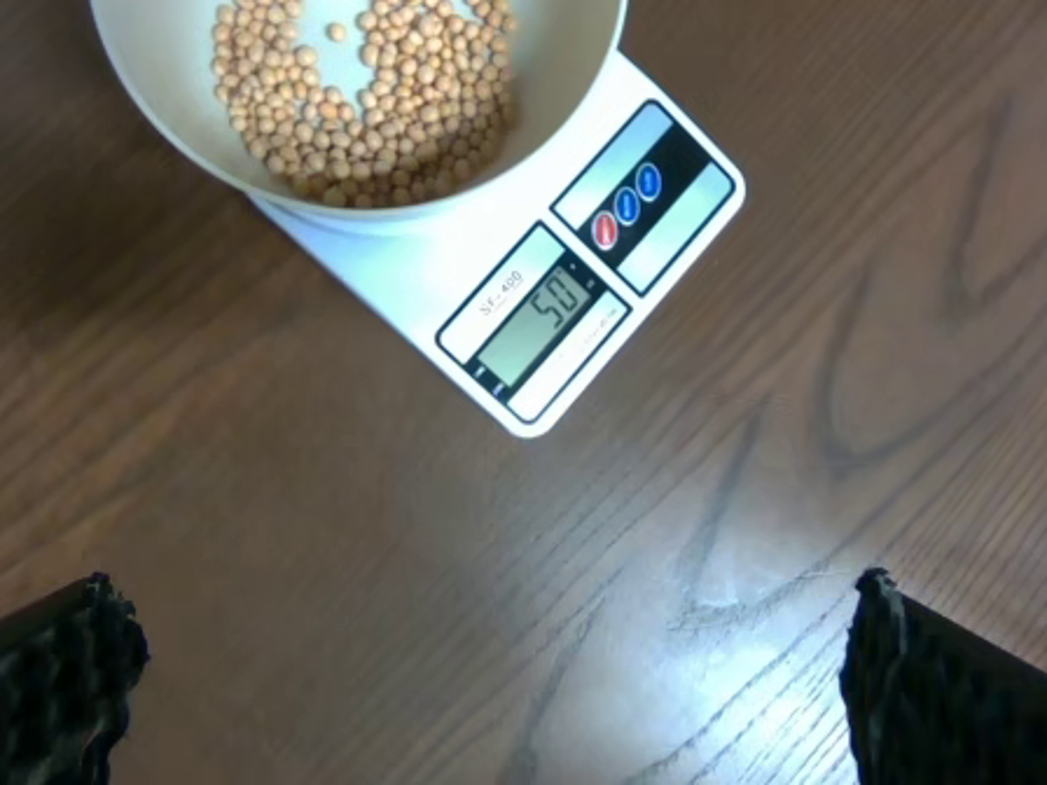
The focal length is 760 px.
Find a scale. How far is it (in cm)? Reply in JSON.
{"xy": [522, 286], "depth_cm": 31.4}
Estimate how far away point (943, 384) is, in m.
0.35
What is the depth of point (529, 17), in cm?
29.3
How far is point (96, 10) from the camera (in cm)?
22.3
